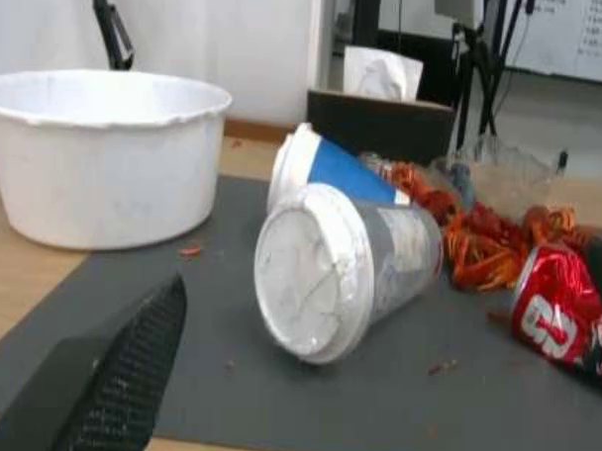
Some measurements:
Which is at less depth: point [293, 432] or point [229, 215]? point [293, 432]
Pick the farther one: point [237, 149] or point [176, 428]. point [237, 149]
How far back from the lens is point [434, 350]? ~35 cm
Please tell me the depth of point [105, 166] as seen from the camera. ~40 cm
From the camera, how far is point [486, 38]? ~196 cm
